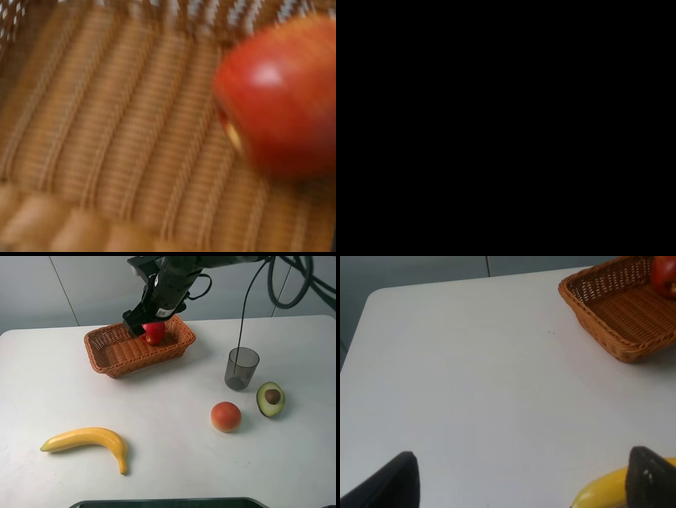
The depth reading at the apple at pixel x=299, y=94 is 21cm.
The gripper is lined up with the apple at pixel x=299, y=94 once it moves 7cm right and 0cm up.
